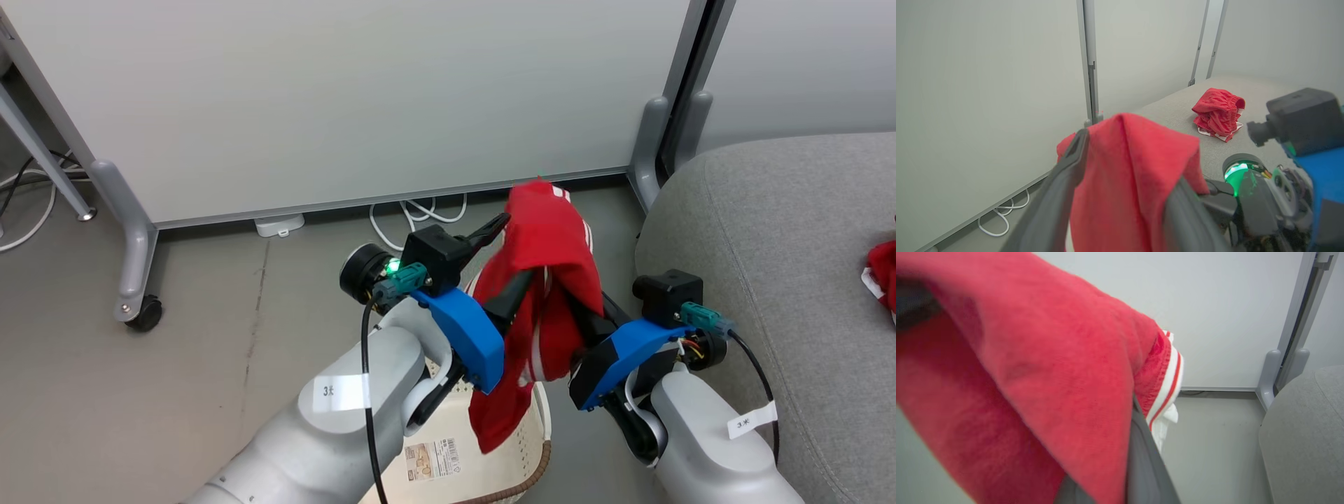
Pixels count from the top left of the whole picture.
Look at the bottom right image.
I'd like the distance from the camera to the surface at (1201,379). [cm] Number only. 66.7
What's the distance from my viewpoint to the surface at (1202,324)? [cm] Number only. 54.6
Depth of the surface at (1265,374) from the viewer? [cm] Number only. 58.2
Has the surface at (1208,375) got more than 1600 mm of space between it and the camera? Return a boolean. false
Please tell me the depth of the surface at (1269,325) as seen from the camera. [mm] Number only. 491
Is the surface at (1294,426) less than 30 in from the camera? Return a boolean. true
